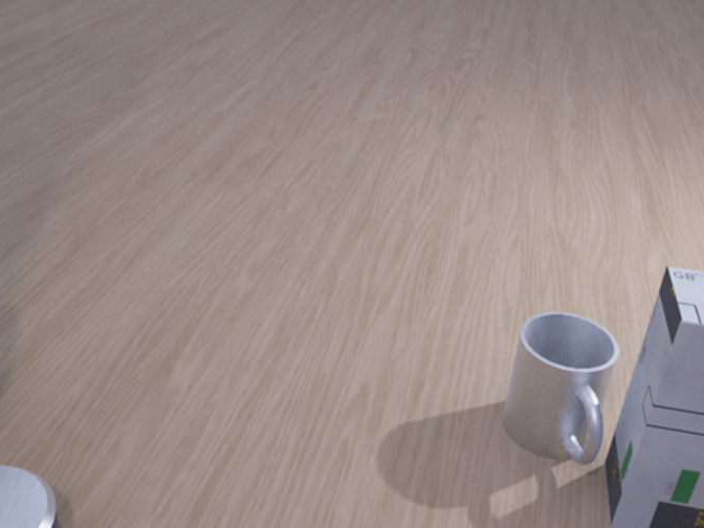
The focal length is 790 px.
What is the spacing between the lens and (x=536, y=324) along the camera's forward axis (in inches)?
22.80

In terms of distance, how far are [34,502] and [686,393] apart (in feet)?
1.254

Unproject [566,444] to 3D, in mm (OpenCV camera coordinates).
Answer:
(150, 127, 550)

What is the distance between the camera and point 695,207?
933 mm

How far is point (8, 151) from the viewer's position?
944mm

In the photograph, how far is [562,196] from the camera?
0.936 meters

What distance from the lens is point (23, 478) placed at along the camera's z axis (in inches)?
19.01

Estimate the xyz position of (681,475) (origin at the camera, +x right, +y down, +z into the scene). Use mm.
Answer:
(203, 130, 480)

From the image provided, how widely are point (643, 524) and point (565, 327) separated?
14.8 cm

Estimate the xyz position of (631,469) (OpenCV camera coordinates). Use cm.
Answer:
(17.4, 12.8, 48.6)

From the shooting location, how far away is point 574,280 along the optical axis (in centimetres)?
77.7

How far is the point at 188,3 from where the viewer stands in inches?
61.25

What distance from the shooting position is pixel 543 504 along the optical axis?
53.0 centimetres

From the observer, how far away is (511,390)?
573 mm

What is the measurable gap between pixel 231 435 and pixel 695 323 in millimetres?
322

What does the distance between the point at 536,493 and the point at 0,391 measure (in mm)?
394
